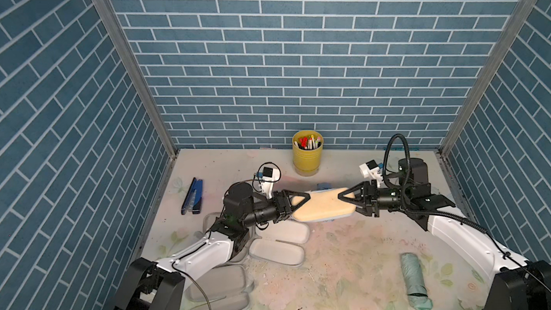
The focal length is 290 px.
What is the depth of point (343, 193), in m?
0.753
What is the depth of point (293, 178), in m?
1.160
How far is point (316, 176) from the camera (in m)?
1.156
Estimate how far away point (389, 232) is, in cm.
99.0
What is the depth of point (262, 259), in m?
0.916
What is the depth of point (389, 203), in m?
0.711
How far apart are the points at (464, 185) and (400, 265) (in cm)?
47.9
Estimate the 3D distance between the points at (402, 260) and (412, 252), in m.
0.073
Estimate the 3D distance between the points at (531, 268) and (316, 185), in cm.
71.8
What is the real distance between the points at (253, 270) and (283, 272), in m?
0.094
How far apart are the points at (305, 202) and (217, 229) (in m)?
0.238
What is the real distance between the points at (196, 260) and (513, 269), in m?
0.533
